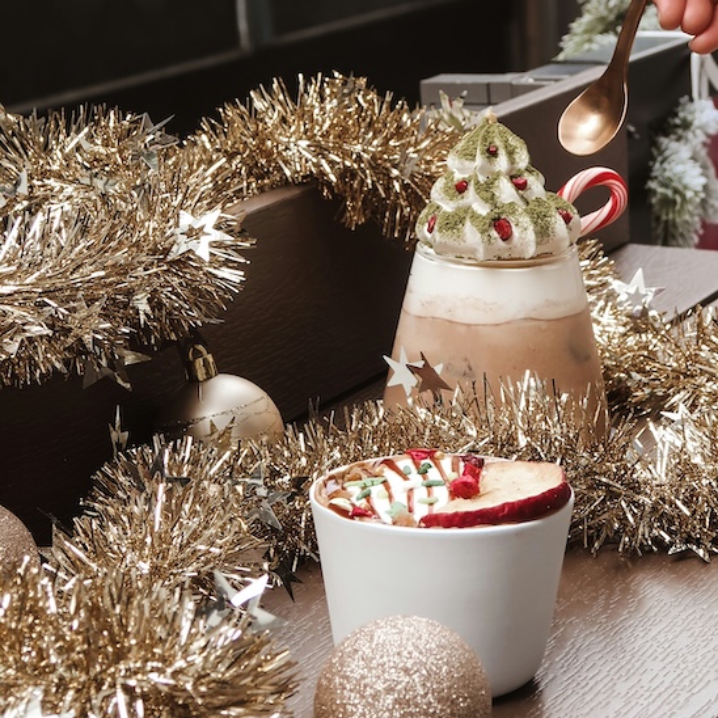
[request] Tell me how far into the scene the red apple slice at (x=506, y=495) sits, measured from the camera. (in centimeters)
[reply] ~75.0 centimeters
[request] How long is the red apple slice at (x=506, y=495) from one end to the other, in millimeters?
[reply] ~51 millimeters
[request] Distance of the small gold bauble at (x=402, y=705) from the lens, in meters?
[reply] ~0.685 meters
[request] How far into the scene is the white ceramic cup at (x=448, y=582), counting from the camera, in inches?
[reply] ~29.1 inches
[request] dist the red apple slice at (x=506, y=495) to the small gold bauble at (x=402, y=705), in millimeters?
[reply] ~93 millimeters
